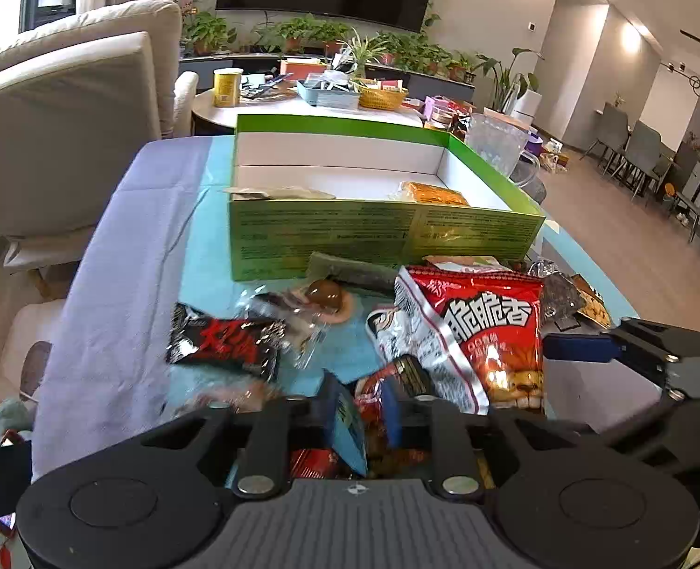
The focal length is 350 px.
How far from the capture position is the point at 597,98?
3.056m

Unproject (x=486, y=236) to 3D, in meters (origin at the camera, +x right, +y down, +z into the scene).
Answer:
(0.122, -0.043, 0.294)

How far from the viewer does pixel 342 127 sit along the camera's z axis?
0.399m

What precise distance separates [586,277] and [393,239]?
0.276 meters

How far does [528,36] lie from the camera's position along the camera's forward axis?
2.463 m

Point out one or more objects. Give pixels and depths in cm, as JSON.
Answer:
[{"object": "green box", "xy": [385, 231], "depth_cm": 26.2}, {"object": "beige packet", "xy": [273, 193], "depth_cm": 22.8}, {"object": "orange packet", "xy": [430, 193], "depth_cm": 33.6}, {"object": "black-and-red packet", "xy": [222, 343], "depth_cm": 19.6}, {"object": "brown egg packet", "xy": [325, 293], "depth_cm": 24.7}, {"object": "big red snack bag", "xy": [473, 325], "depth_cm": 18.7}]

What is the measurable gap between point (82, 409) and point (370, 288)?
0.729 feet

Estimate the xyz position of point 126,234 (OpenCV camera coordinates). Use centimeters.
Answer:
(-20.8, -4.9, 27.6)

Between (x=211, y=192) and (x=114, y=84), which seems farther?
(x=114, y=84)

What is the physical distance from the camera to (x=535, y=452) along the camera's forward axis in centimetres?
6.2

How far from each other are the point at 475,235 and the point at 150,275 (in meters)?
0.273

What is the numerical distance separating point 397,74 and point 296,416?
2857 millimetres

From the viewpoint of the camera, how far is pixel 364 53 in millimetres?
1185

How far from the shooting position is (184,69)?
1.835 m

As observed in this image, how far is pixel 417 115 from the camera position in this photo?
116.0cm

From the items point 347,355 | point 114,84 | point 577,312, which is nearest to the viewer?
point 347,355

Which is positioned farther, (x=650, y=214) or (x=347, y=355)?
(x=650, y=214)

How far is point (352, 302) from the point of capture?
0.257 metres
